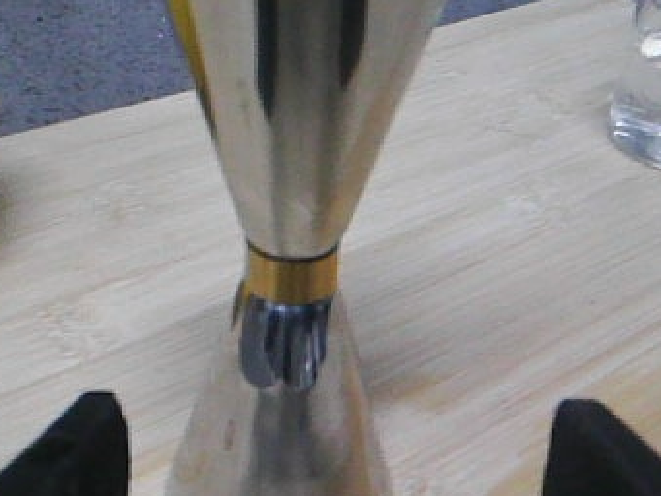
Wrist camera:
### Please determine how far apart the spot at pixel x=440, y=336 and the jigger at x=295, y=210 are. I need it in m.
0.093 m

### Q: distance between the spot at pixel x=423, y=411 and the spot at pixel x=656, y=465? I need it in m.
0.102 m

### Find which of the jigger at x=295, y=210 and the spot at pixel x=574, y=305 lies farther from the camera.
the spot at pixel x=574, y=305

